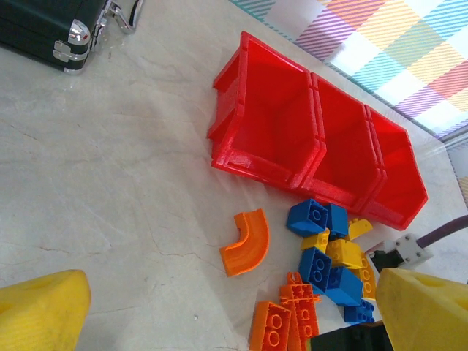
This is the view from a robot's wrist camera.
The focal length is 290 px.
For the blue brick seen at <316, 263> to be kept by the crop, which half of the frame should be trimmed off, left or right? left
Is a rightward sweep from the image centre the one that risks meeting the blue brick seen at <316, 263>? yes
